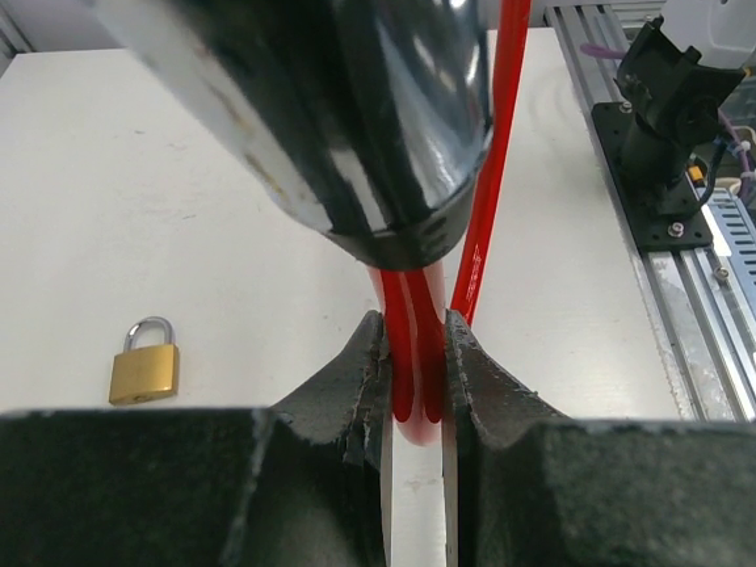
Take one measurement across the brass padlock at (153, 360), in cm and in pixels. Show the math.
Physical span ≈ 5.0 cm
Edge pixels: (114, 360), (179, 360)
Span in the image = 179 - 114 = 65 px
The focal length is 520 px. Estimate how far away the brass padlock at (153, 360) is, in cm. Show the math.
Distance = focal length · physical span / span in the image = 520 · 5.0 / 65 = 40.0 cm
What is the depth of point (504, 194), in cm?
50.8
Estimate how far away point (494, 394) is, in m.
0.09
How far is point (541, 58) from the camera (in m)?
0.63
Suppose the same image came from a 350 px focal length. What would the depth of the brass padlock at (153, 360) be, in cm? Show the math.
Distance = focal length · physical span / span in the image = 350 · 5.0 / 65 = 26.9 cm
